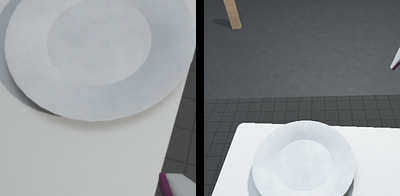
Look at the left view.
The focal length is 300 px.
Checking the point at (23, 158) against the point at (145, 0), the farther from the camera turns out to be the point at (145, 0).
The estimated depth of the plate at (99, 54) from the camera is 331 millimeters.
The point at (110, 116) appears at a camera distance of 286 millimeters.
The camera is separated from the point at (176, 137) by 291 millimeters.
The point at (94, 117) sits 287 millimeters from the camera.
The image puts the point at (90, 77) at a depth of 320 millimeters.
The distance separating the plate at (99, 54) and the point at (192, 44) is roughly 99 millimeters.
